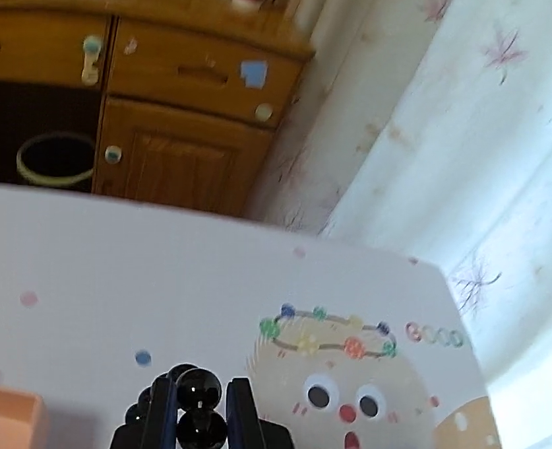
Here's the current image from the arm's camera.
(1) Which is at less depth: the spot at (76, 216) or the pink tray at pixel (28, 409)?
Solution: The pink tray at pixel (28, 409) is in front.
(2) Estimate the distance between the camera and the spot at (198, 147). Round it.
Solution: Looks like 0.79 m.
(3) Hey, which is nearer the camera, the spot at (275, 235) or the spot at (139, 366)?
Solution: It looks like the spot at (139, 366) is nearer.
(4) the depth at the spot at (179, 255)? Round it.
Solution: Looks like 0.32 m.
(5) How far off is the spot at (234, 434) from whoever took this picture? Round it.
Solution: About 0.09 m.
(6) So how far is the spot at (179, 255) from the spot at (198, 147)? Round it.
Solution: 0.51 m
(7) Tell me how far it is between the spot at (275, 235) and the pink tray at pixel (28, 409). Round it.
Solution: The distance is about 0.27 m.
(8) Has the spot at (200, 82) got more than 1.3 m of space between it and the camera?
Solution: No
